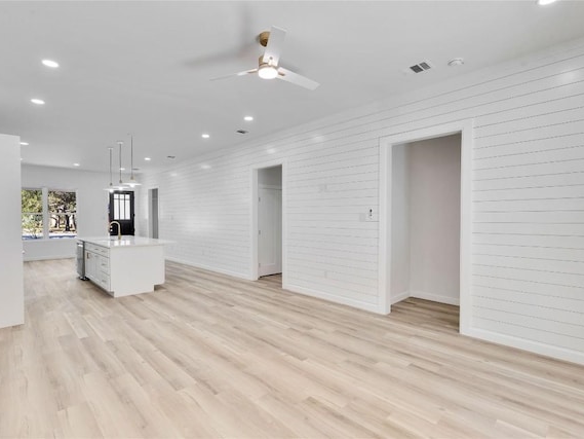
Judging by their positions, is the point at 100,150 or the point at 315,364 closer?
the point at 315,364

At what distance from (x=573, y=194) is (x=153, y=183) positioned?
33.8 feet

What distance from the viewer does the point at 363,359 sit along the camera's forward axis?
292 cm

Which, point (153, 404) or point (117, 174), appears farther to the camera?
point (117, 174)

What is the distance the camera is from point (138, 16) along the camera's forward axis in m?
2.37

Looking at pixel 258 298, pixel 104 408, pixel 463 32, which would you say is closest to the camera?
pixel 104 408

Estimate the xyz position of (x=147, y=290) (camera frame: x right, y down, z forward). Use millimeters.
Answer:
(-2525, 1234, 5311)

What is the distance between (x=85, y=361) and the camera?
2801 millimetres

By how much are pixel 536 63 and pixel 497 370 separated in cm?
292

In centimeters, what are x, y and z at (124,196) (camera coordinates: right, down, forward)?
(-615, -83, 1117)

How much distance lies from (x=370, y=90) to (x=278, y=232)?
3.98 metres

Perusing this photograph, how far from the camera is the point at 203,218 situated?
25.6 ft

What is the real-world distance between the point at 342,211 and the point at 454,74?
220 centimetres

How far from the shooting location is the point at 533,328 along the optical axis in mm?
3123

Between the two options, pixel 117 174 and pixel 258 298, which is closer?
pixel 258 298

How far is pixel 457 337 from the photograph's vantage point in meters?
3.45

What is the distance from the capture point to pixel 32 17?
2.35 m

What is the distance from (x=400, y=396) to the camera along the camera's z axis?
2331 mm

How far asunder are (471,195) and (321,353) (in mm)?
2359

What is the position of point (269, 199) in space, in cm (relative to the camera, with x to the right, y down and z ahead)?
(-51, -44, 690)

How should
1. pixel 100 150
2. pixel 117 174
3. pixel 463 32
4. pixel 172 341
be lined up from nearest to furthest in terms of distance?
pixel 463 32
pixel 172 341
pixel 100 150
pixel 117 174

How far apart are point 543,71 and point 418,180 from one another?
2.18 meters

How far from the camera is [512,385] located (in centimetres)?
252
